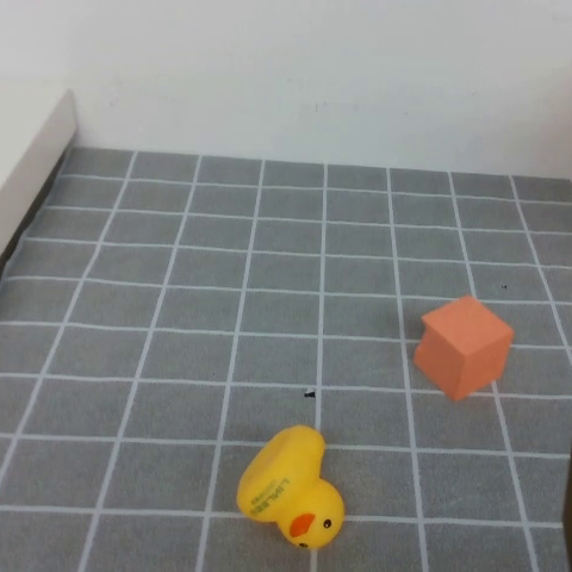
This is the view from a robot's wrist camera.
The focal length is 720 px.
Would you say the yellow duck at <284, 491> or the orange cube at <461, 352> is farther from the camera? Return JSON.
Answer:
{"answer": "orange cube"}
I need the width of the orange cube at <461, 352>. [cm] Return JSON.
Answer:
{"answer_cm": 5.6}
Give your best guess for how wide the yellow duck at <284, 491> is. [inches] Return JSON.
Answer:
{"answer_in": 1.8}
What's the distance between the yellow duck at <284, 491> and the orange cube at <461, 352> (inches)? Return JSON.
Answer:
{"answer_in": 4.9}
